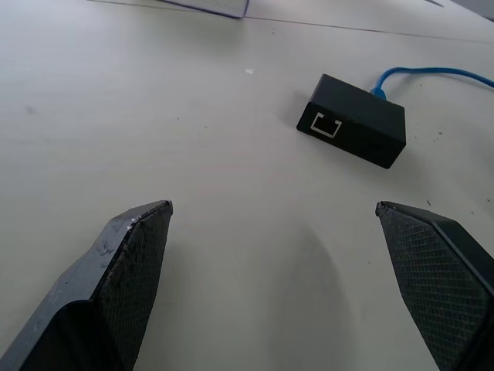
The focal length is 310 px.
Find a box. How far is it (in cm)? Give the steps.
Location: (353, 122)
Edge pixels: (310, 101), (405, 143)
Size in pixels = √((405 - 310)² + (143 - 101)²) = 104 px
Physical size ≈ 5.7 cm
Depth = focal length × physical size / size in pixels = 310 × 5.7 / 104 = 17.0 cm
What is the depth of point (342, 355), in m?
0.098
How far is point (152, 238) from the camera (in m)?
0.083
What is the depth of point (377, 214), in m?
0.110
